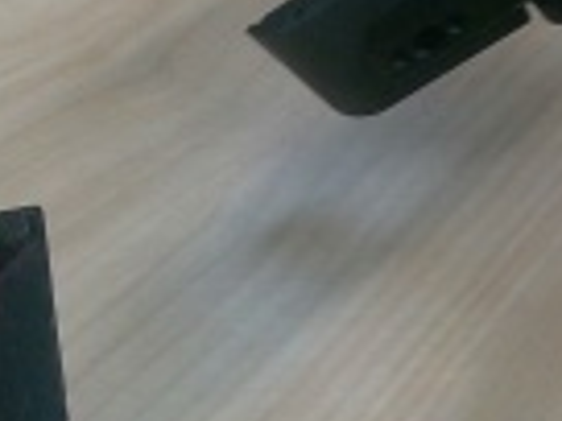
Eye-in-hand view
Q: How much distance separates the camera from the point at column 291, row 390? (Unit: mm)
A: Along the camera's viewing axis, the point at column 291, row 390 is 219 mm out.
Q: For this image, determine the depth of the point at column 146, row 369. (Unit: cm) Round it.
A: From where the picture was taken, the point at column 146, row 369 is about 22 cm away.
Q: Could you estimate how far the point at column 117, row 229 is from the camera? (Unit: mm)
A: The camera is separated from the point at column 117, row 229 by 245 mm.
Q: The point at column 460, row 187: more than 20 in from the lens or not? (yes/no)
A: no
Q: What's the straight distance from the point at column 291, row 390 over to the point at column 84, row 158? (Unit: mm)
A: The direct distance between the point at column 291, row 390 and the point at column 84, row 158 works out to 90 mm.
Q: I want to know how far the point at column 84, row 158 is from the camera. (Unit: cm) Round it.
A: Looking through the camera, the point at column 84, row 158 is about 26 cm away.
